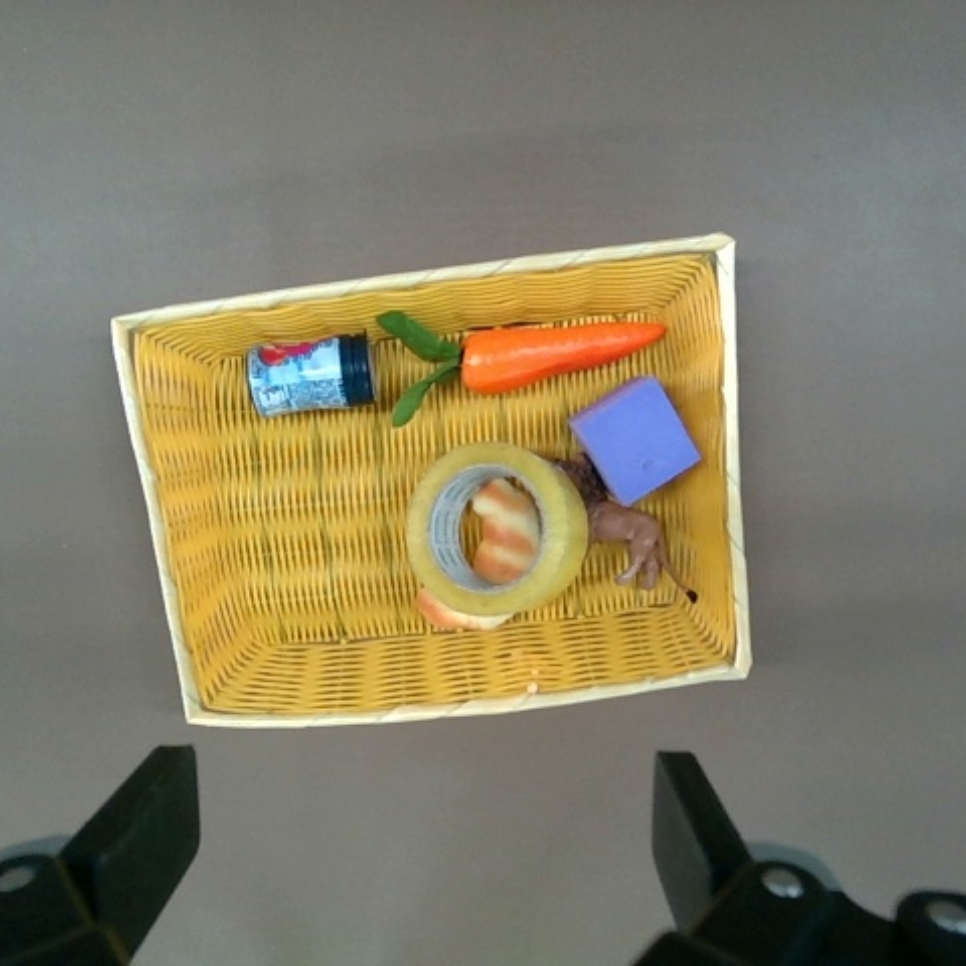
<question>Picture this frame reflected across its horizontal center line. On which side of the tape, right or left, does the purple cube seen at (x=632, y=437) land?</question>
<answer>Right</answer>
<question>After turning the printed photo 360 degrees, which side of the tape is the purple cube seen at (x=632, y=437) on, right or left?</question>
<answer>Right</answer>
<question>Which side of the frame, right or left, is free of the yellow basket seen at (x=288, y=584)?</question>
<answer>Right</answer>
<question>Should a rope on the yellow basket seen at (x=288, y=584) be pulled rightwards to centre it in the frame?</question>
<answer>Yes</answer>
